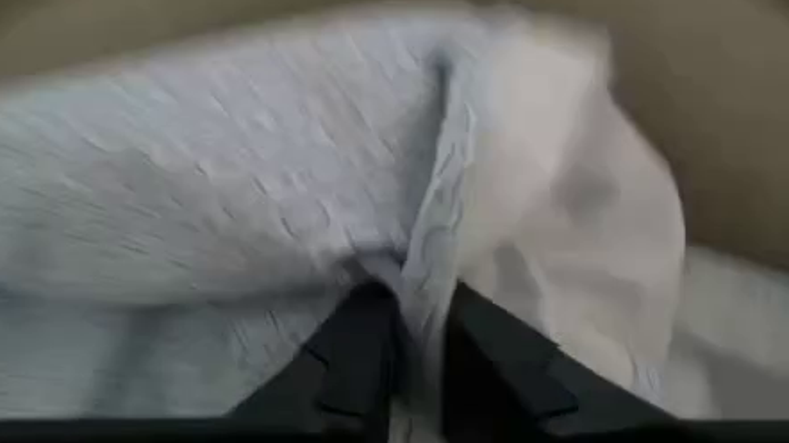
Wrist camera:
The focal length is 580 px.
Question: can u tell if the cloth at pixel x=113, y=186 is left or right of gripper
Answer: left

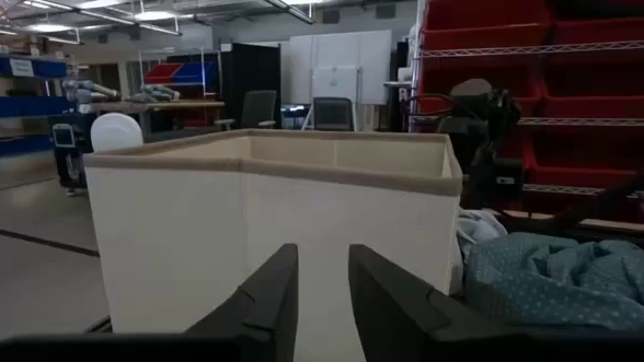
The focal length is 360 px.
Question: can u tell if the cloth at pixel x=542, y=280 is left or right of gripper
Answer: right

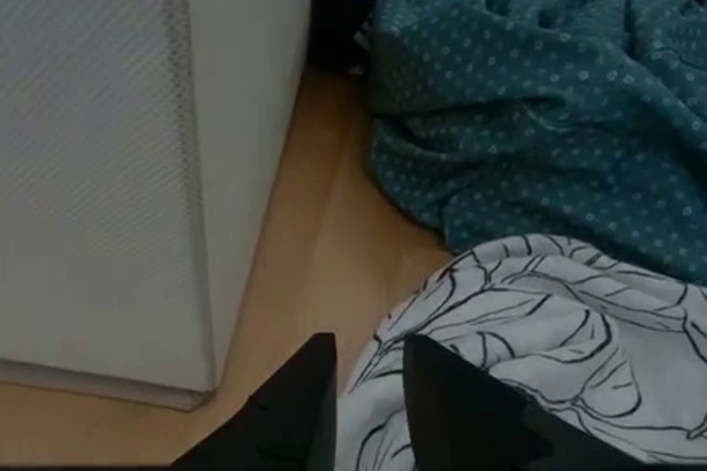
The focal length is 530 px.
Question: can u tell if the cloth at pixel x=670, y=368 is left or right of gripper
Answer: right

